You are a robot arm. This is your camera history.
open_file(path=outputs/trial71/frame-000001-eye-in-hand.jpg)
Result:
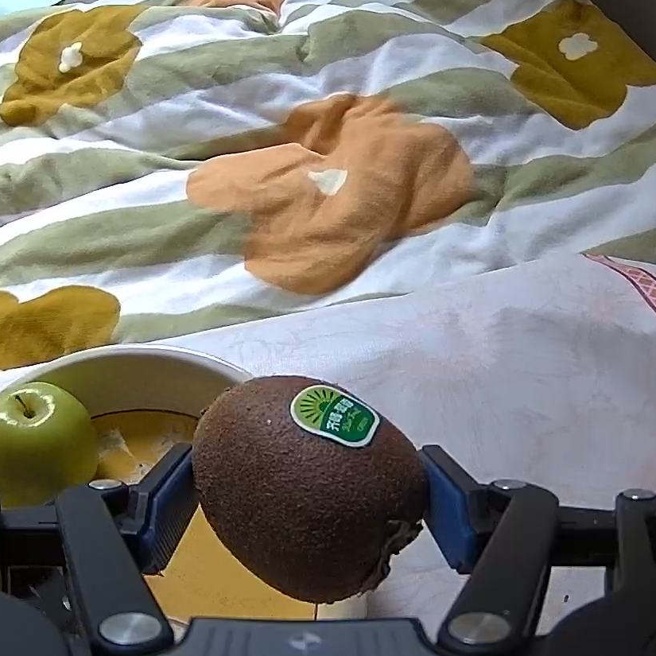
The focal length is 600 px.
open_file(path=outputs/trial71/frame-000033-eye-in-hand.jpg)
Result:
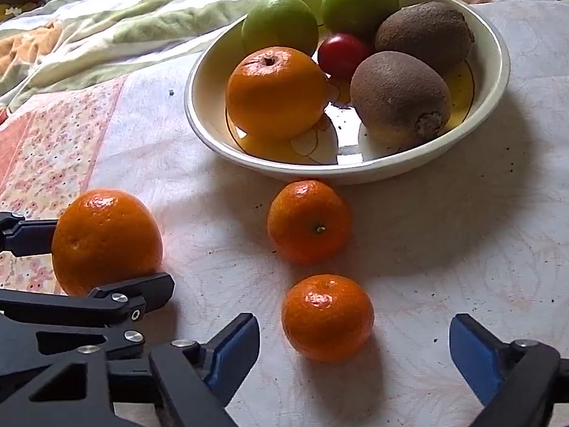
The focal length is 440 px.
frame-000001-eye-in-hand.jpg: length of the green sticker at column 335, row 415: 2 cm.
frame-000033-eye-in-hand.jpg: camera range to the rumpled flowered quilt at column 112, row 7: 82 cm.
